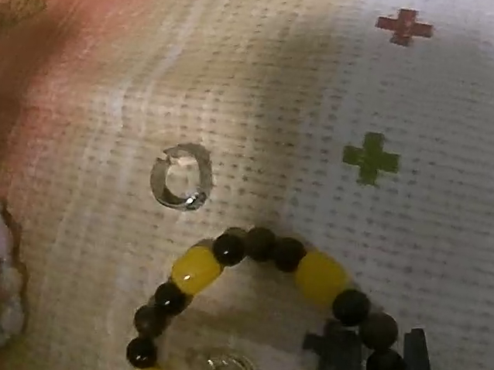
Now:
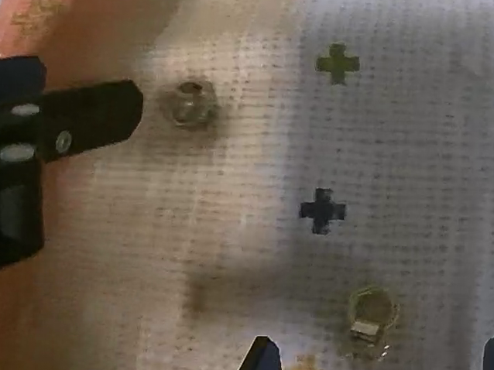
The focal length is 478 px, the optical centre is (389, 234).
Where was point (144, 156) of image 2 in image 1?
[117, 230]
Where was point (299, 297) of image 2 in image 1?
out of view
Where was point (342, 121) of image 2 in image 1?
[368, 236]
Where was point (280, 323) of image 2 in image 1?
out of view
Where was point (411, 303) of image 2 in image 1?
out of view
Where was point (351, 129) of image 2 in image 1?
[378, 249]
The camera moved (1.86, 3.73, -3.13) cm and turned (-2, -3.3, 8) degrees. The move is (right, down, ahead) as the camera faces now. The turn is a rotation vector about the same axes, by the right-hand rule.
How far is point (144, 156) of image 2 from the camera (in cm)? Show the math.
Same point in image 1: (117, 230)
Lens distortion: too large to triangulate
Depth ≈ 17.1 cm
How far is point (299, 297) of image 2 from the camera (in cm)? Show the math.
Same point in image 1: out of view, so can't triangulate
Depth ≈ 15.5 cm
